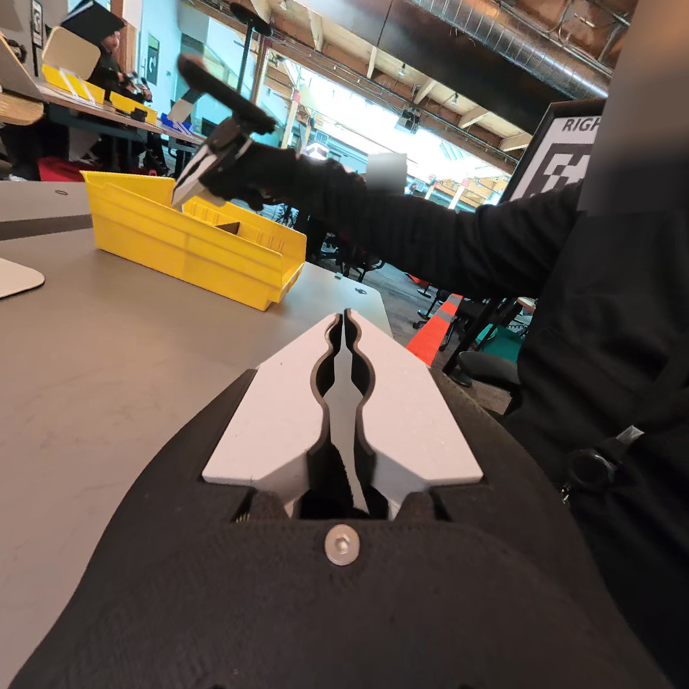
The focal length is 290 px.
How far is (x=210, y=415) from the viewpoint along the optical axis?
0.258 feet

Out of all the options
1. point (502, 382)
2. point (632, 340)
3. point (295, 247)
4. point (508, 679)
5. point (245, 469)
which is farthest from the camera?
point (295, 247)

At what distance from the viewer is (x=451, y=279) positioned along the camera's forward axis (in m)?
0.472

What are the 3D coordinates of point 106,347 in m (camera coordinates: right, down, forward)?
(-0.234, 0.003, 0.285)

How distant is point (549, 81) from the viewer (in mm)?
3116

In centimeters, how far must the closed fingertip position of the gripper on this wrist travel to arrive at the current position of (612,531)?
27.0

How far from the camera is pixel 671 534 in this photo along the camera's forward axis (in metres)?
0.195

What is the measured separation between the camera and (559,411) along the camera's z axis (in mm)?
297

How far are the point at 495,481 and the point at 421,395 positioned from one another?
28mm

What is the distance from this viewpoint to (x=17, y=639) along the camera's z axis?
0.127m

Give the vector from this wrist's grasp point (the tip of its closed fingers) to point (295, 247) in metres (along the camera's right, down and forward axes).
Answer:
(-0.103, -0.188, 0.457)

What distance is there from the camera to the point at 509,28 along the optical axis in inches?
111.54

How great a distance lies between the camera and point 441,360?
8.355 feet

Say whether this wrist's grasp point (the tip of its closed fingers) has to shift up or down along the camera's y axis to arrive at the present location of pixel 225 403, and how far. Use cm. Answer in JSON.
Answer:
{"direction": "down", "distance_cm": 3.2}

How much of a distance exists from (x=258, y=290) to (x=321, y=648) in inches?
17.71

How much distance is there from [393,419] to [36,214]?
2.167 feet

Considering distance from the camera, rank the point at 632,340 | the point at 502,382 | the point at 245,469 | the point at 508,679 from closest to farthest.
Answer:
the point at 508,679
the point at 245,469
the point at 632,340
the point at 502,382

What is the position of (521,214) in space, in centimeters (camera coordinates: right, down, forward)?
(24.4, -18.0, 40.0)

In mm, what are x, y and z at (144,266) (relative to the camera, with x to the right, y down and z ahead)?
(-309, -121, 448)

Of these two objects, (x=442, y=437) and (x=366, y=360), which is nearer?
(x=442, y=437)

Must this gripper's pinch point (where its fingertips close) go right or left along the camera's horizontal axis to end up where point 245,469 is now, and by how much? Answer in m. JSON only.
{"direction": "left", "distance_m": 0.022}

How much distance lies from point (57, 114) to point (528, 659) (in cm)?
273.5

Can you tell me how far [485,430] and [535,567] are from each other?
0.030m

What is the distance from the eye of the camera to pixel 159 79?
4.871m

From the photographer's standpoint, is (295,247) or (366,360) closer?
(366,360)

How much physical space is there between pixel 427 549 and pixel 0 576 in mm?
218

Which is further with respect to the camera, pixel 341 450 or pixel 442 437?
pixel 341 450
